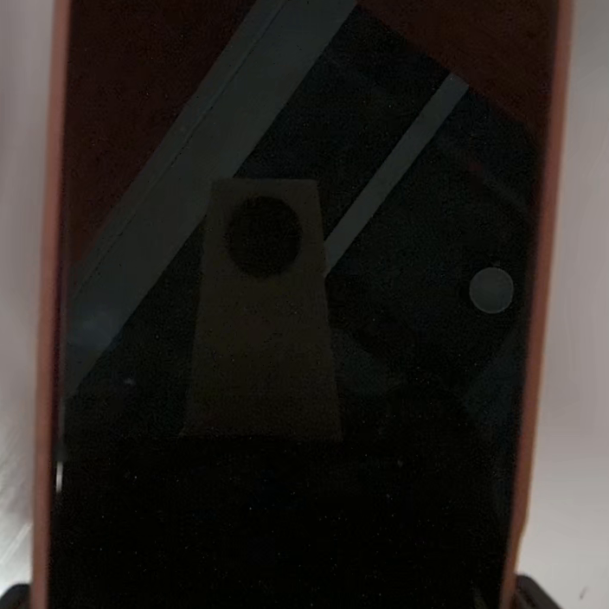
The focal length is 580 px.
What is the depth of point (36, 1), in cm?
9.6
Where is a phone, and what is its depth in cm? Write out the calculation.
Location: (306, 99)
Opposite edges: (40, 329), (539, 355)
Apparent span = √((539 - 40)² + (355 - 329)²) = 500 px
Real span ≈ 7.2 cm
Distance = focal length × real span / apparent span = 580 × 7.2 / 500 = 8.4 cm
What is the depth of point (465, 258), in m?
0.087
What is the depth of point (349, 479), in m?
0.086
